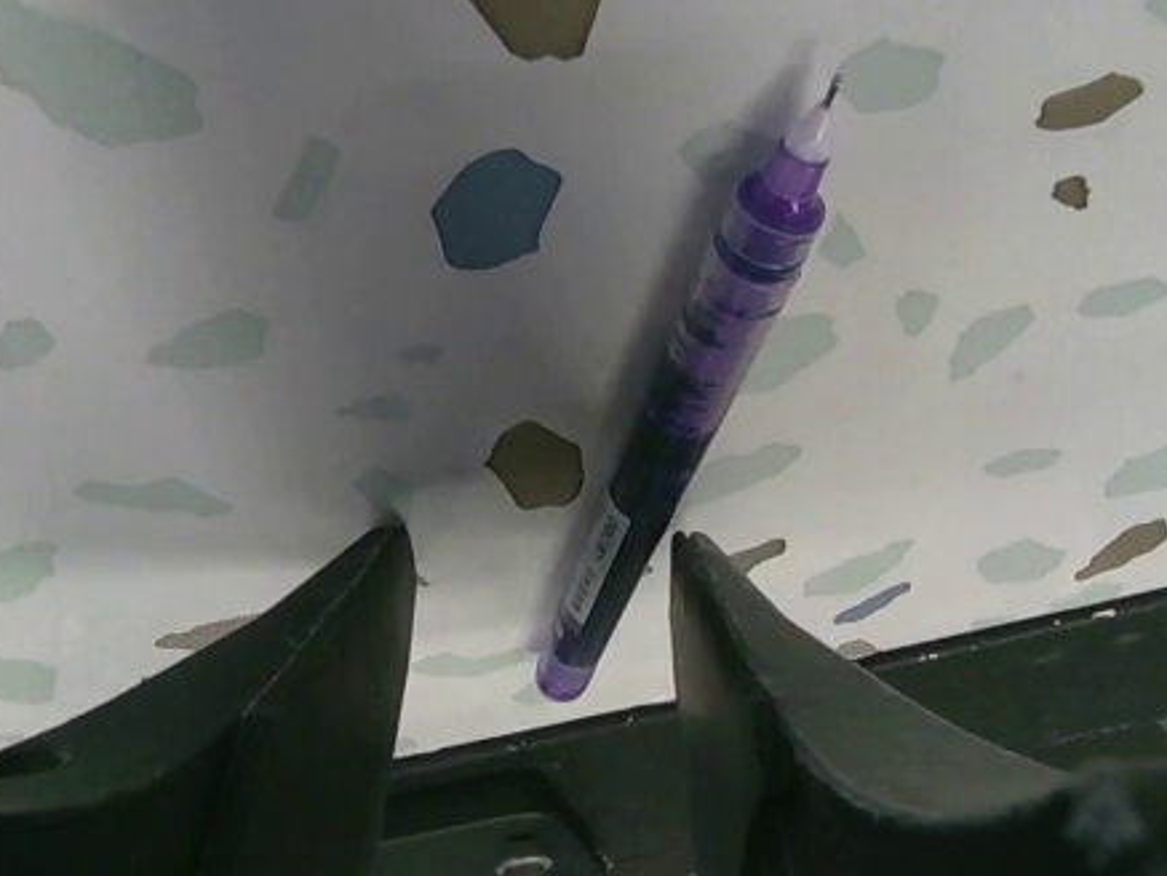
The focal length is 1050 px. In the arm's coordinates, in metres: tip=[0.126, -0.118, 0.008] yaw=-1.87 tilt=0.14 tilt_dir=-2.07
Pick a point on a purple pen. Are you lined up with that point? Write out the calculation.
Purple pen: pixel (773, 223)
Where the gripper would land: (536, 524)
Gap right in the picture ~ 0.024 m
Gap up in the picture ~ 0.061 m
Picture right, in the arm's axes = (cos(yaw), sin(yaw)) = (cos(-1.87), sin(-1.87)) = (-0.295, -0.956)
Picture up, in the arm's axes = (-sin(yaw), cos(yaw)) = (0.956, -0.295)
Move = gap right * picture right + gap up * picture up = 0.024 * (-0.295, -0.956) + 0.061 * (0.956, -0.295) = (0.051, -0.041) m
New position = tip + move = (0.126, -0.118) + (0.051, -0.041) = (0.177, -0.159) m
Distance to move = sqrt(0.051**2 + (-0.041)**2) = 0.065 m
Lined up (within 0.02 m)? 0.065 >= 0.02, so no
